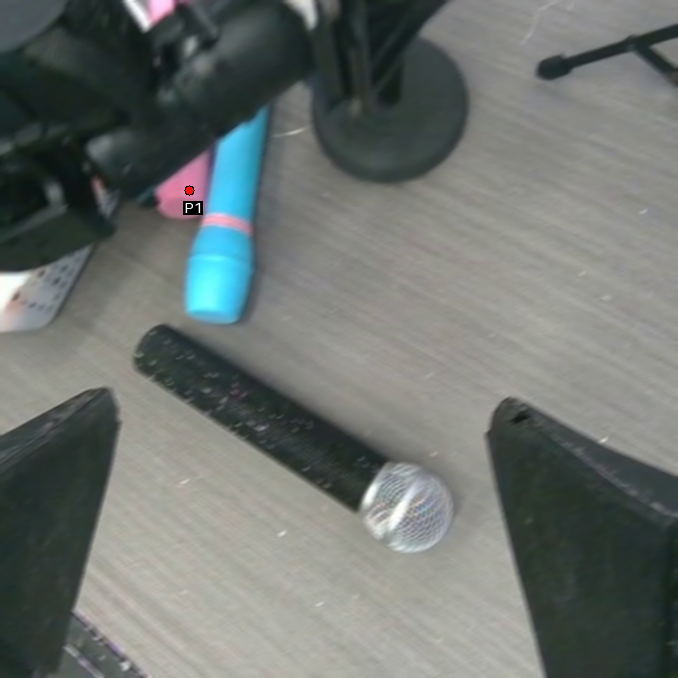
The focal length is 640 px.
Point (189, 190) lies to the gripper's left.
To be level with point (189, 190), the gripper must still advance 28.7 centimeters.
